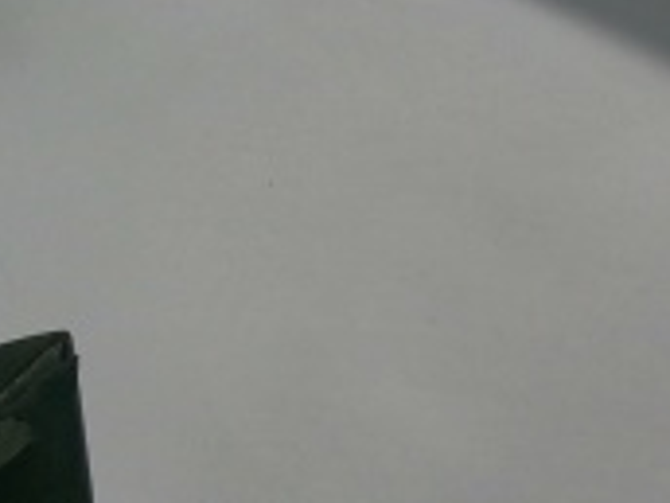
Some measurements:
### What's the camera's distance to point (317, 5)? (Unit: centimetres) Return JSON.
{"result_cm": 28.1}

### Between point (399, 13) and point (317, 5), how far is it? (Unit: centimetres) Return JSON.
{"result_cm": 2.8}

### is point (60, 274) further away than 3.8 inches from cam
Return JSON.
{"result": true}

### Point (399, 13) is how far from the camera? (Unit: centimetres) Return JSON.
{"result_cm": 27.3}

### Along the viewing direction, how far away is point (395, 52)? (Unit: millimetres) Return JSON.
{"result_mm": 260}

